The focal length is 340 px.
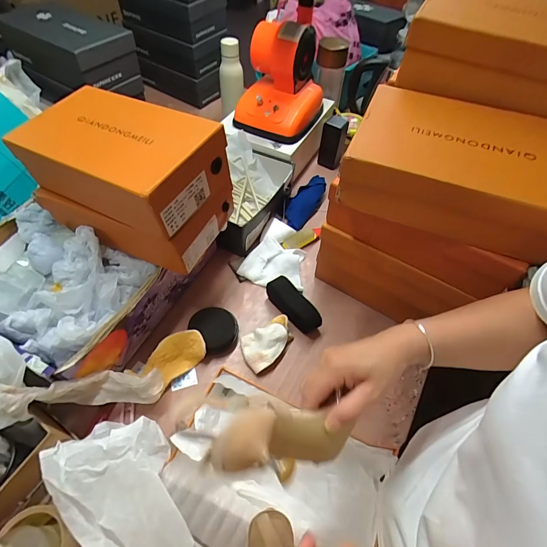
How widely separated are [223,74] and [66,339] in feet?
2.677

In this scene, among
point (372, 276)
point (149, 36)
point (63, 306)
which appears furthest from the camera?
point (149, 36)

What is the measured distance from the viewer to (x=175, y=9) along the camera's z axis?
891mm

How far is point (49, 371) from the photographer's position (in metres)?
0.460

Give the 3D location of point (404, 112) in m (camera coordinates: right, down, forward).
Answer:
(0.177, -0.218, 0.459)

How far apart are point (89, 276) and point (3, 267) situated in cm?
17.4

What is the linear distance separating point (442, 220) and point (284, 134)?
535 mm

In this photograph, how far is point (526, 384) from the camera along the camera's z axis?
24.3 cm

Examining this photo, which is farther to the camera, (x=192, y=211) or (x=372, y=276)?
(x=372, y=276)

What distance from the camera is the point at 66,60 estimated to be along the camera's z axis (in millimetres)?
738

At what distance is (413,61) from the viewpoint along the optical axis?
46.7cm

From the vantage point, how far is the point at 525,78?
1.438ft

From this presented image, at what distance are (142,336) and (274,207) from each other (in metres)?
0.409

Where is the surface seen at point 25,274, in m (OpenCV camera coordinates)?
(-0.407, 0.001, 0.558)

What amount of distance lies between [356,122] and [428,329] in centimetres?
82.7

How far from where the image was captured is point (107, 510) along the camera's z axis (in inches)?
16.31

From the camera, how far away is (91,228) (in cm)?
55.9

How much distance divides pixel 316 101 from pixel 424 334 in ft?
2.605

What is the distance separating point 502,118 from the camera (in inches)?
17.77

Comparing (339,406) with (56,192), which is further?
(56,192)

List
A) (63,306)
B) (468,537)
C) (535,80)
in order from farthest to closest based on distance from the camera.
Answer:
1. (63,306)
2. (535,80)
3. (468,537)

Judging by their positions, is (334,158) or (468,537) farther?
(334,158)

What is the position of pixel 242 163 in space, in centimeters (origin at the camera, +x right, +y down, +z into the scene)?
(-7.9, -27.6, 85.4)
